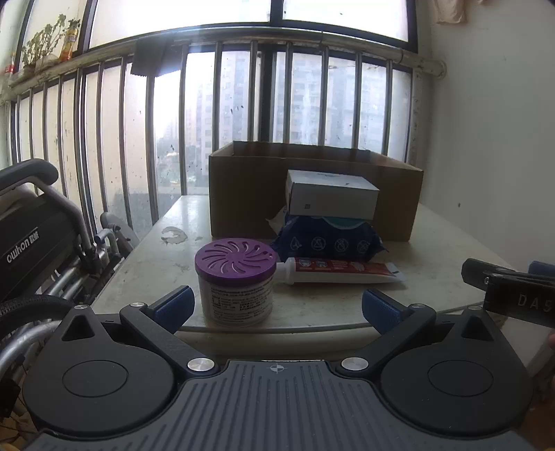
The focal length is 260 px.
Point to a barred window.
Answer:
(173, 138)

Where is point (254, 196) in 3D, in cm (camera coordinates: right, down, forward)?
(-2.8, -3.9, 31.6)

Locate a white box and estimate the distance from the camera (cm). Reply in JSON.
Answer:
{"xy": [331, 195], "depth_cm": 25.5}

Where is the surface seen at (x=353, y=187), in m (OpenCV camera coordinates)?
(0.077, -0.041, 0.252)

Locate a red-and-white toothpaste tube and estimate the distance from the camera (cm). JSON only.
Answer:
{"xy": [342, 271], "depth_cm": 24.2}

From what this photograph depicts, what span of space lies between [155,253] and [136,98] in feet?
2.552

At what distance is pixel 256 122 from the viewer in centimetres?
82.2

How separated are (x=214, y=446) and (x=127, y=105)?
1036mm

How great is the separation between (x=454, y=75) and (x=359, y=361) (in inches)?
38.26

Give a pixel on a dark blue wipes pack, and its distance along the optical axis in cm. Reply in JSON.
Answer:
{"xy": [328, 243], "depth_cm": 26.8}

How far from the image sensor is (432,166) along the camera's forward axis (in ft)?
2.743

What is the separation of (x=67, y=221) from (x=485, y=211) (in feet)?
3.320

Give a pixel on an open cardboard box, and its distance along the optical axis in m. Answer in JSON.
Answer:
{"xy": [242, 194], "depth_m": 0.315}

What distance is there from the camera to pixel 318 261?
247 mm

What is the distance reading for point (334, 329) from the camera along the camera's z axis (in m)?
0.198

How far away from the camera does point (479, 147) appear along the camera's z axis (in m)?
0.580

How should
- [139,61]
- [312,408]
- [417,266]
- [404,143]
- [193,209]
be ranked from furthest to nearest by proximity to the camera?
[404,143], [139,61], [193,209], [417,266], [312,408]

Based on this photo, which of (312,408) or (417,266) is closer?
(312,408)

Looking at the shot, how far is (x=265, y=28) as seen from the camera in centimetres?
63.0

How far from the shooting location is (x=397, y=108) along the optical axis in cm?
82.8

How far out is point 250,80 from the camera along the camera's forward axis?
2.382 feet

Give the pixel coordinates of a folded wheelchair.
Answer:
(45, 243)

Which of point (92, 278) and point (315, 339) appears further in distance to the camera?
point (92, 278)
